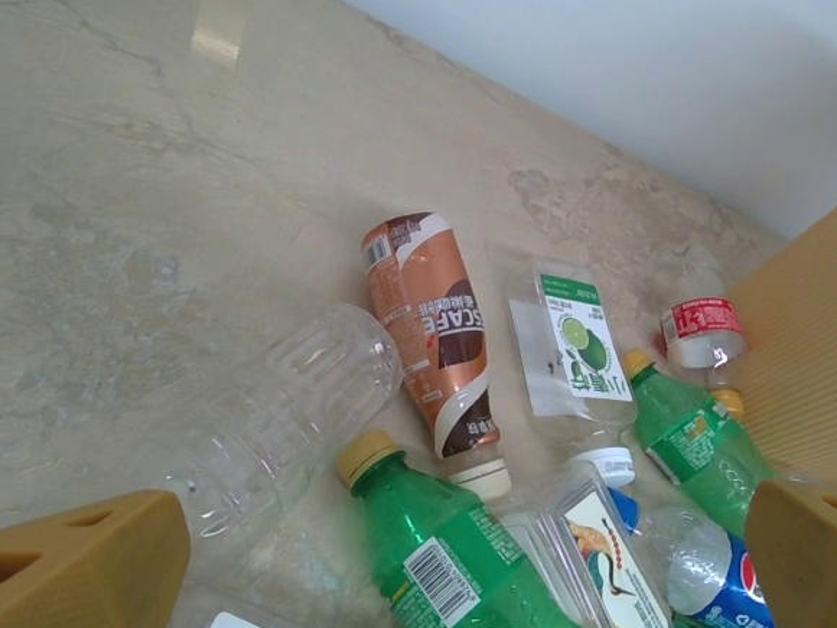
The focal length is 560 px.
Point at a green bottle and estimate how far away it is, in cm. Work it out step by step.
Location: (463, 589)
Endpoints: (396, 614), (502, 527)
Span in pixels = √((502 - 396)² + (614 - 527)²) = 137 px
Real span ≈ 5.7 cm
Depth = focal length · real span / span in pixels = 560 · 5.7 / 137 = 23.3 cm
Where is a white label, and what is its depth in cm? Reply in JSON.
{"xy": [637, 614], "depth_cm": 26.1}
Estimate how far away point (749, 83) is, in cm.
60.5
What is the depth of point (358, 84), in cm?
46.9
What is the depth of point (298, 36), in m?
0.462
